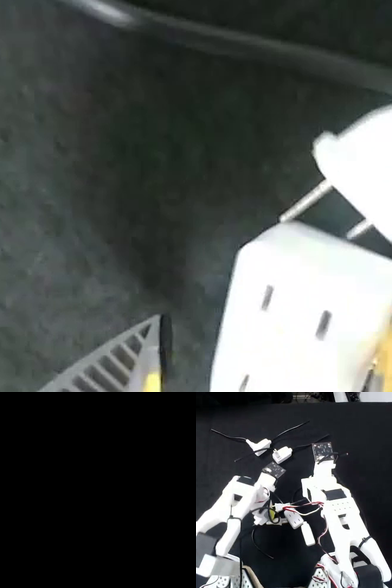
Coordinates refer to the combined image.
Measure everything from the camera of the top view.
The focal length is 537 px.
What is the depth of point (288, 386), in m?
0.119
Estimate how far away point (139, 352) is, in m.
0.112
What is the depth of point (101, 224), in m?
0.121
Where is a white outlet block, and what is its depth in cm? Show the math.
Pixel: (306, 351)
Opposite edges: (222, 319), (365, 380)
Size in the image = sqrt((365 - 222)**2 + (380 - 319)**2) = 155 px
Actual size ~ 3.3 cm
Distance from the camera = focal length * actual size / size in the image = 537 * 3.3 / 155 = 11.4 cm
